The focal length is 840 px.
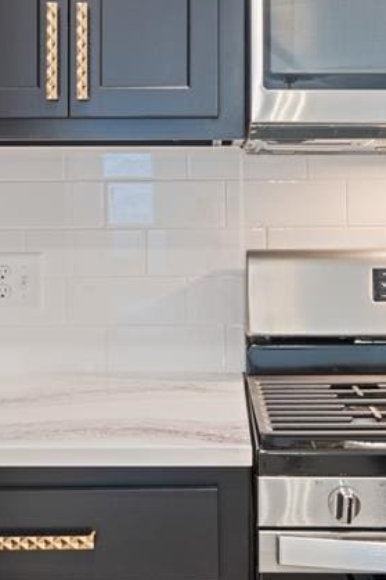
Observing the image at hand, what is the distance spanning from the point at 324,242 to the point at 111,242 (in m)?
0.47

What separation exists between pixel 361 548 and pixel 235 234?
78cm

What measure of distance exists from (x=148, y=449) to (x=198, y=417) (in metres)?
0.18

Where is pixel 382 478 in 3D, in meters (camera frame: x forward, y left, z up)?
(1.27, -0.28, -0.27)

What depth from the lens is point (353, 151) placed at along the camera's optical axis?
69.9 inches

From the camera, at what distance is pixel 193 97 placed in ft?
4.94

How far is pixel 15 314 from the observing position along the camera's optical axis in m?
1.85

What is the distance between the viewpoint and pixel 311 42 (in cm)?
144

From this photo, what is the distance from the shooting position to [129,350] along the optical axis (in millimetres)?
1857

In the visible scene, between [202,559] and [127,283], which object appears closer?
[202,559]

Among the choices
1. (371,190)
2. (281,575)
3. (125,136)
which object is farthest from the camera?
(371,190)

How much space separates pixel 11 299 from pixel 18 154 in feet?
1.04

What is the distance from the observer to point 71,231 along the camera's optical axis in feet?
6.05

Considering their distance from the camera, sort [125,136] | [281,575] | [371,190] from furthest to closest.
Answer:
[371,190]
[125,136]
[281,575]

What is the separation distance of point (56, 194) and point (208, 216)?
337mm

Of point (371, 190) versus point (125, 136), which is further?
point (371, 190)

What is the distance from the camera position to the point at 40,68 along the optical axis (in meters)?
1.50

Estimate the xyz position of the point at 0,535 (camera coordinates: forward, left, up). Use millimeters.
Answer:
(1310, 289, -366)

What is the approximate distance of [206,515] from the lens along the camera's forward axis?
1312 mm

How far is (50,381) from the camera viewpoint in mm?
1784

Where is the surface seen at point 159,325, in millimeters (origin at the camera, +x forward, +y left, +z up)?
(1859, 73, -77)

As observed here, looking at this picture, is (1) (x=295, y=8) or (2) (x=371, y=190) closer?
(1) (x=295, y=8)

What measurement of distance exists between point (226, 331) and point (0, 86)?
0.72m
